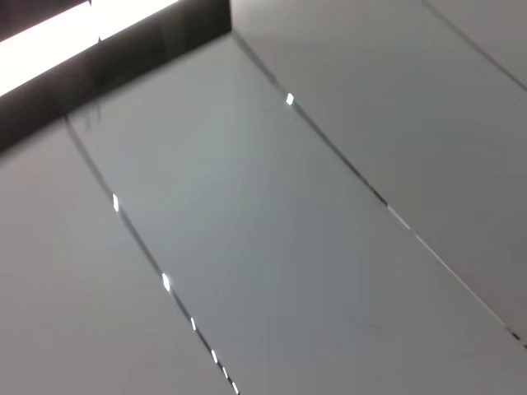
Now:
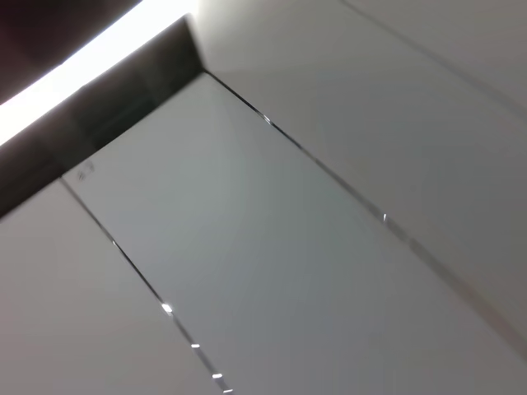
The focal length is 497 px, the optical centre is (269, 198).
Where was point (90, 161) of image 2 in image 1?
[98, 113]
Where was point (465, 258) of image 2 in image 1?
[460, 267]
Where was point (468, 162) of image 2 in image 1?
[480, 167]
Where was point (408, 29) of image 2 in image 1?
[444, 20]
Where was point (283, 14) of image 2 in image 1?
out of view
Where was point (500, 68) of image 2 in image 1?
out of view
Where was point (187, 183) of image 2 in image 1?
[192, 151]
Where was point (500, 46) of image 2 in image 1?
out of view
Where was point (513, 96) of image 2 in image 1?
out of view
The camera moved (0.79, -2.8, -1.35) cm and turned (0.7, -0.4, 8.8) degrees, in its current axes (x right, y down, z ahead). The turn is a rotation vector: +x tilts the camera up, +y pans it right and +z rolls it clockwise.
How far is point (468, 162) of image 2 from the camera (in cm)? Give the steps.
In image 1: (480, 167)
Lens distortion: small
Corrected for the turn = (480, 167) rotated by (-0.7, 0.4, -8.8) degrees = (477, 141)
Disparity in y = 141 - 162 = -21 px
Pixels from centre = 141 - 198 = -57 px
Depth = (focal length * move down - pixels from centre * move ahead) / disparity = (497 * (-2.8) - (-57) * (-1.35)) / (-21) = (-1391.6 - 76.95) / (-21) = -1468.55 / (-21) = 69.9 cm
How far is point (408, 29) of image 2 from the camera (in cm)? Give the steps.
In image 1: (444, 20)
Lens distortion: small
Corrected for the turn = (444, 20) rotated by (-0.7, 0.4, -8.8) degrees = (418, 2)
Disparity in y = 2 - 29 = -27 px
Pixels from centre = 2 - 198 = -196 px
Depth = (focal length * move down - pixels from centre * move ahead) / disparity = (497 * (-2.8) - (-196) * (-1.35)) / (-27) = (-1391.6 - 264.6) / (-27) = -1656.2 / (-27) = 61.3 cm
